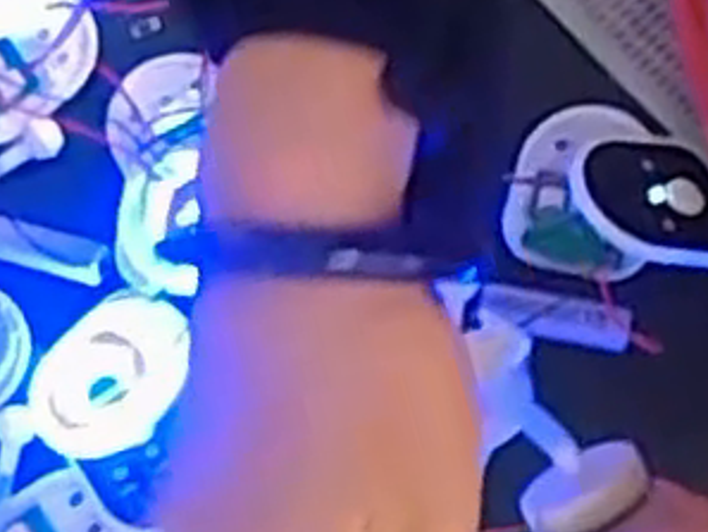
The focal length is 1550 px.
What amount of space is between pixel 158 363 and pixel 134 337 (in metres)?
0.01

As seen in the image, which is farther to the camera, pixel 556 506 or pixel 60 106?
pixel 60 106

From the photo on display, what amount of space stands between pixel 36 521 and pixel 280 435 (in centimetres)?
22.4

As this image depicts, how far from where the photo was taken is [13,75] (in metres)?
0.55

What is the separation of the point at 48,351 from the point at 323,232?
0.24 m

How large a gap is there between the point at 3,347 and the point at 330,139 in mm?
248

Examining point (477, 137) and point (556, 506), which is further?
point (477, 137)

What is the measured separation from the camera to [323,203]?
0.31 metres

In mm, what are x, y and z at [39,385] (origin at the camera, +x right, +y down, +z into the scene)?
(-104, 39, 522)

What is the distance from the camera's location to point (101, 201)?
0.54 meters

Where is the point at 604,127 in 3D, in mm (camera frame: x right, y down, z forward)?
(86, -47, 527)

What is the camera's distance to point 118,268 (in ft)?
1.73

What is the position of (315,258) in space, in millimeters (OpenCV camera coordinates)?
(-7, -1, 306)

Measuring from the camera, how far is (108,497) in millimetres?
504

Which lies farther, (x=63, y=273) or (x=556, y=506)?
(x=63, y=273)

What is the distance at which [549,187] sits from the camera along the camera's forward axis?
52.0 cm

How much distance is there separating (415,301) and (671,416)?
290mm

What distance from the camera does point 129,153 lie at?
0.53m

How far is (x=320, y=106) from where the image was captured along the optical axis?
0.31m

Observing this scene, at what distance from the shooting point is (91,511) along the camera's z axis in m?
0.51
